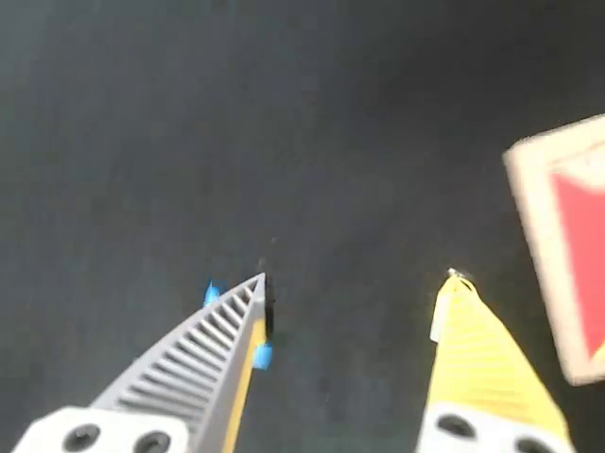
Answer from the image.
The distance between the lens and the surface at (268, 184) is 20.1 centimeters.
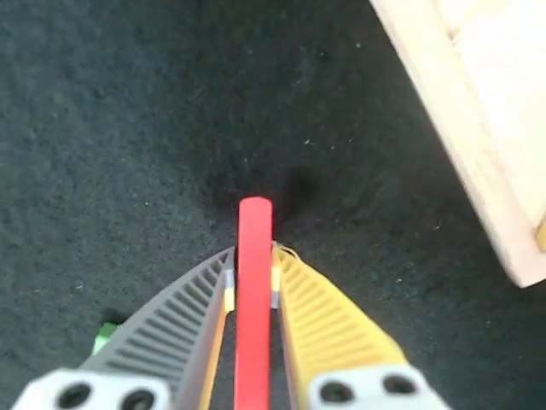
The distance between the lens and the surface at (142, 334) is 8.8 centimeters.
